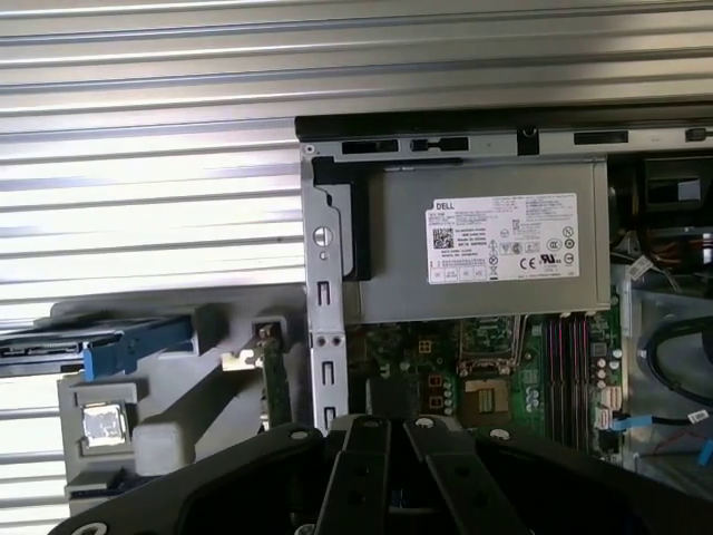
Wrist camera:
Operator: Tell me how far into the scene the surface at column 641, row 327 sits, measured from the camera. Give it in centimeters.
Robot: 37.7cm
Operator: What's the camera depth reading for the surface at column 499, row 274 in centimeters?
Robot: 22.3cm
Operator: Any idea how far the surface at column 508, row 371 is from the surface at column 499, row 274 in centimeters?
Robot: 17.3cm
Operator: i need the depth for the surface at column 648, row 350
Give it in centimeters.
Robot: 38.0cm
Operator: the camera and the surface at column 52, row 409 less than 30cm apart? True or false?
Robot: false
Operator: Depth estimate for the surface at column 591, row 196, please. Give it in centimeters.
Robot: 22.2cm
